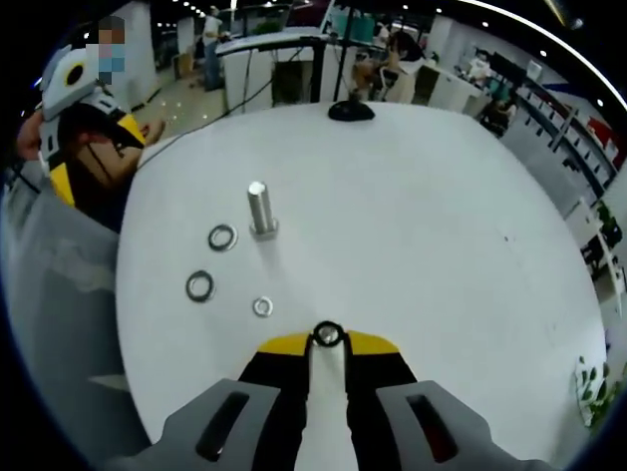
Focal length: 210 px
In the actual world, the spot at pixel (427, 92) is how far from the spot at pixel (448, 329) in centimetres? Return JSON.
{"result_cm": 339.9}
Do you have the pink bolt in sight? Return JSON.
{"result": false}
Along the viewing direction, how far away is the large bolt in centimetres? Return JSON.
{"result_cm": 19.6}
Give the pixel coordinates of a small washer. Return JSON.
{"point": [262, 306]}
